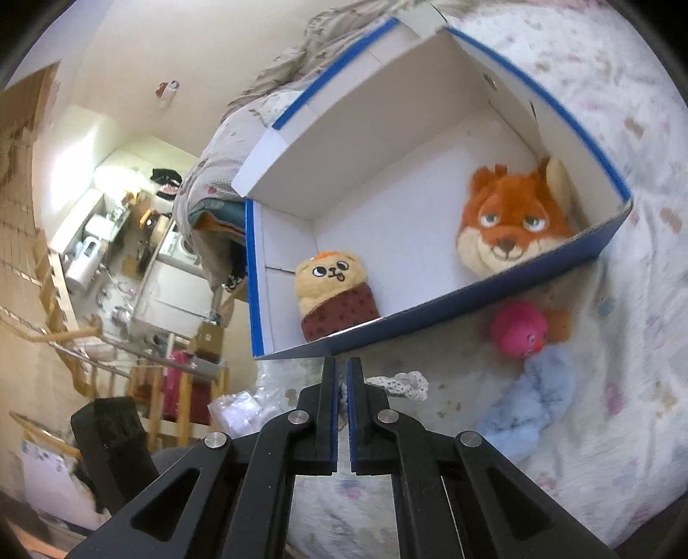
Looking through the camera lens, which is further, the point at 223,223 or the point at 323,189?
the point at 223,223

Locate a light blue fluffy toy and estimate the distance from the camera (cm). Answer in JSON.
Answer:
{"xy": [533, 400], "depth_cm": 13.1}

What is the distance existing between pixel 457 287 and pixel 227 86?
173.3cm

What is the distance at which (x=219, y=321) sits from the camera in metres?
2.316

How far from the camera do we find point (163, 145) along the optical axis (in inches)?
101.35

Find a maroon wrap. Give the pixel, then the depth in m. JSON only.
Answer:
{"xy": [342, 314], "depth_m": 0.284}

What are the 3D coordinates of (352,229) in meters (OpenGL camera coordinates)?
(0.014, 0.093, -0.351)

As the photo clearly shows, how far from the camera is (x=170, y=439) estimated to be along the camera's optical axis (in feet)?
4.164

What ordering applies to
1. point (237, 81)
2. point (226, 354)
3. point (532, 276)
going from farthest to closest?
point (226, 354)
point (237, 81)
point (532, 276)

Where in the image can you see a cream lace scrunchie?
(404, 385)

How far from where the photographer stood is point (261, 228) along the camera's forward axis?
0.329 metres

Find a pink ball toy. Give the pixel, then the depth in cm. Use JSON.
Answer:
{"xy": [518, 329], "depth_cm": 15.5}

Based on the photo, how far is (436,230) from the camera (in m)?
0.262

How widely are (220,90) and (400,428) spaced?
1834 millimetres

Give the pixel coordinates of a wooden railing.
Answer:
(65,336)

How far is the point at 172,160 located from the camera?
8.900ft

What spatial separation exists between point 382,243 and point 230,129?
37.10 inches

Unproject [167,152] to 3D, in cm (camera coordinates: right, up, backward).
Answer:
(-240.3, 200.5, -264.1)

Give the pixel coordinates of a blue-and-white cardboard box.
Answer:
(473, 297)

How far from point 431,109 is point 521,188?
151mm

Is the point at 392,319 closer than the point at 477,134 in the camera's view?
Yes

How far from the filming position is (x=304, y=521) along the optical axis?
24.2 cm

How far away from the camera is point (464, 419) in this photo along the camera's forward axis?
0.191 meters
